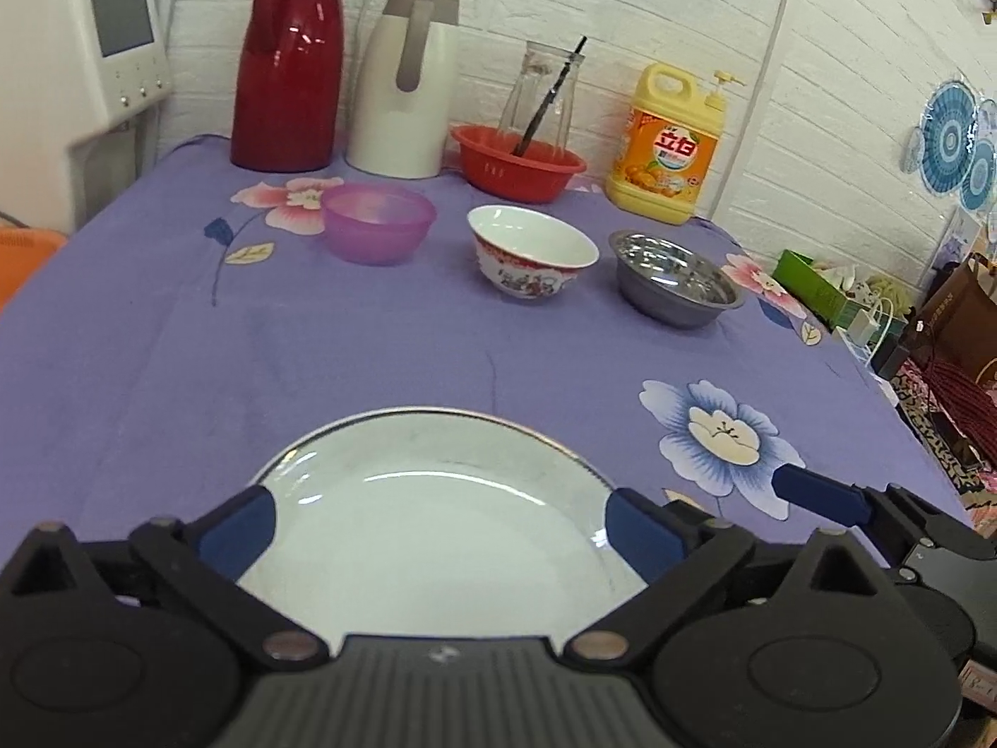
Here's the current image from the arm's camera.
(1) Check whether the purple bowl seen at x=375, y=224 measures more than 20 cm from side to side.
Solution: Nope.
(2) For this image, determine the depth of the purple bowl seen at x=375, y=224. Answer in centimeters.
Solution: Around 39.7 cm.
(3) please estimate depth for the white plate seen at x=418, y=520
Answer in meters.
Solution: Looks like 0.214 m.
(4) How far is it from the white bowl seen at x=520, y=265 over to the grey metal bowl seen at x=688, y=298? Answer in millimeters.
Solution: They're about 154 mm apart.
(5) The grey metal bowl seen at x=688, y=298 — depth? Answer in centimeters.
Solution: Estimated at 41.7 cm.
